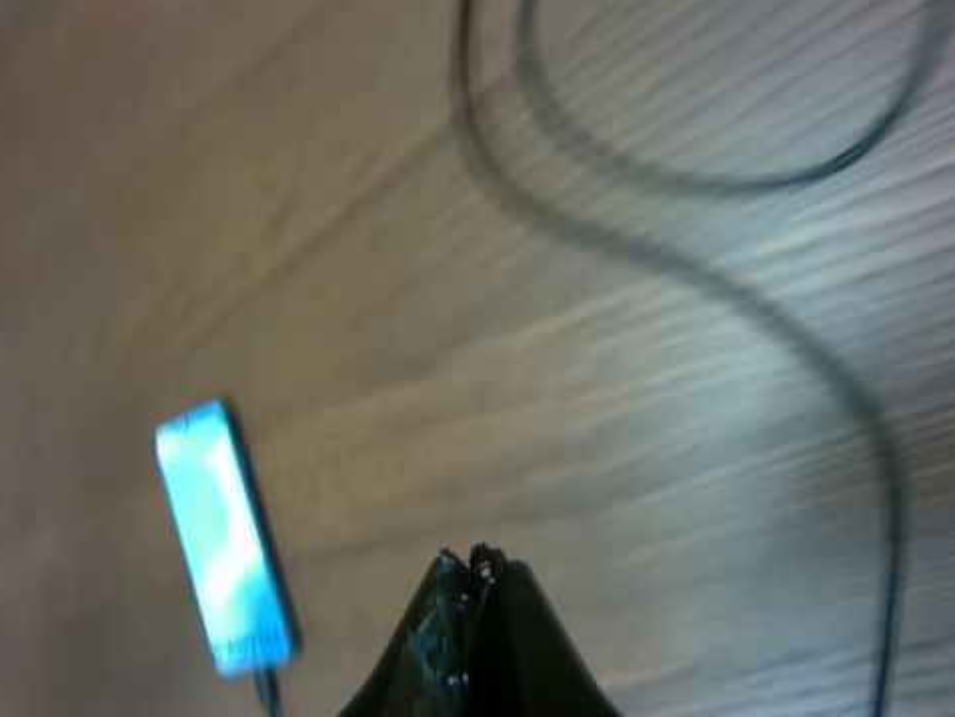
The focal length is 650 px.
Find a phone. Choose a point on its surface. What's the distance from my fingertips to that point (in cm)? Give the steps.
Where the fingertips would meet: pixel (493, 592), depth ≈ 9.5 cm
Phone: pixel (227, 543), depth ≈ 40.2 cm
Ahead = object depth - fingertip depth = 40.2 - 9.5 = 30.7 cm
Right of the fingertips ≈ -16.6 cm
Down from the fingertips ≈ 8.3 cm
Straight-line distance = √(ahead² + right² + down²) = √(30.7² + (-16.6)² + 8.3²) = 35.9 cm
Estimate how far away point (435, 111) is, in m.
0.329
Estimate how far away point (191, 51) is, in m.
0.412
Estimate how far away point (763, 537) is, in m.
0.265
